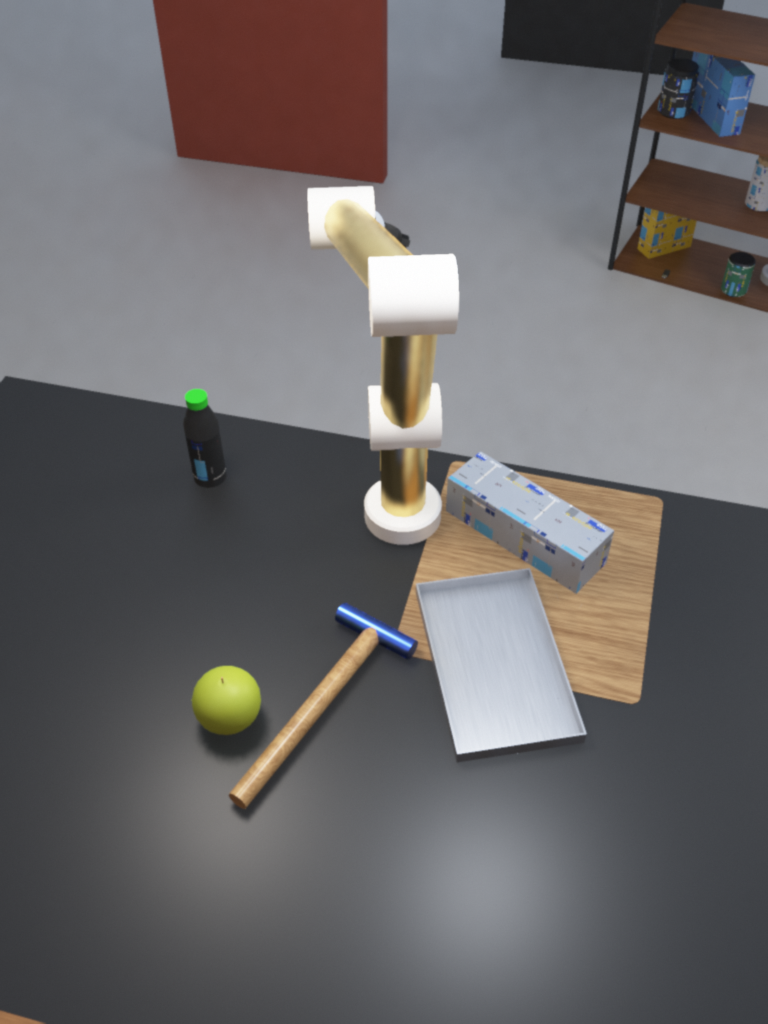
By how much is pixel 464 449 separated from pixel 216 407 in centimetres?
65.8

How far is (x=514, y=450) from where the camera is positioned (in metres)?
2.63

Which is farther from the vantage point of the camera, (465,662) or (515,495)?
(515,495)

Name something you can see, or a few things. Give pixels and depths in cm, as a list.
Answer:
- bottle (203, 440): 147.4 cm
- box (528, 521): 140.1 cm

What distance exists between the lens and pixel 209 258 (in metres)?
3.21

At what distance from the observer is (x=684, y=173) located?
3090mm

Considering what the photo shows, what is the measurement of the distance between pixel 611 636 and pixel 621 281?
199.6 centimetres

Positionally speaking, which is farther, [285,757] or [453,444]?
[453,444]

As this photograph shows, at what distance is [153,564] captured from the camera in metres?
1.44

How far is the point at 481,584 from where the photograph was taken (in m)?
1.41

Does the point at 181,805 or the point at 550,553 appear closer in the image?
the point at 181,805

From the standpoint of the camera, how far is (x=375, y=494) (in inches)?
58.34

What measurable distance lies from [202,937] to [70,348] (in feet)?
7.00

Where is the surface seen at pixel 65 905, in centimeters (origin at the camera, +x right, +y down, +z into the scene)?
(-33.9, 41.9, 112.1)

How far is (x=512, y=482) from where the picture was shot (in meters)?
1.45

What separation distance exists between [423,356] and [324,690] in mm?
418

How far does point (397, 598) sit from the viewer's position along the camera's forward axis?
1.40 m

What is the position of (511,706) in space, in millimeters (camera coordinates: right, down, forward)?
(155, 237, 1282)
